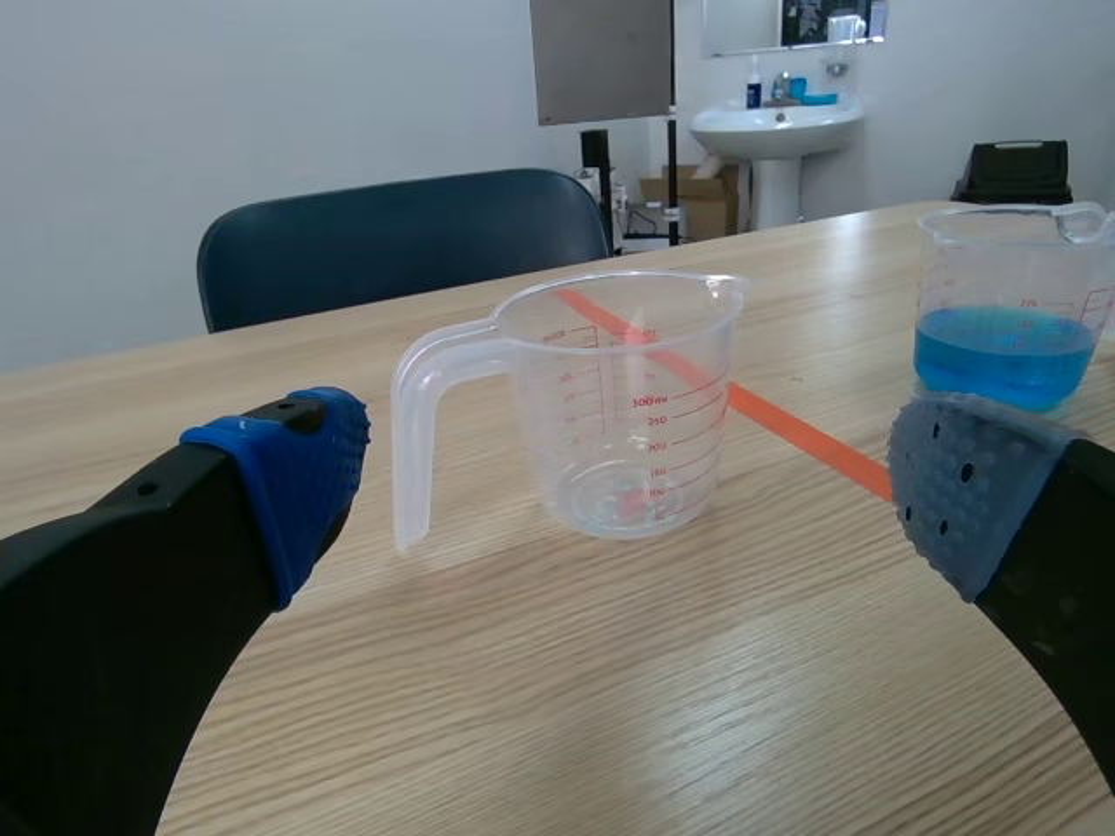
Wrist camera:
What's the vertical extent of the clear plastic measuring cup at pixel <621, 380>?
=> I'd say 8.8cm.
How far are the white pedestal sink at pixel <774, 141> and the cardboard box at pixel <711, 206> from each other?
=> About 35.5cm apart.
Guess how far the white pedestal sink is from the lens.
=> 232.5cm.
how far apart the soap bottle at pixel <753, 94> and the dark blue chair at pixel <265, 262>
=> That's roughly 225.9cm.
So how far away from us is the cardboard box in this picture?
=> That's 262.0cm.
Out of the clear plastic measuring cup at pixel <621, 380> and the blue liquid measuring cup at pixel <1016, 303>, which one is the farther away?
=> The farther one is the blue liquid measuring cup.
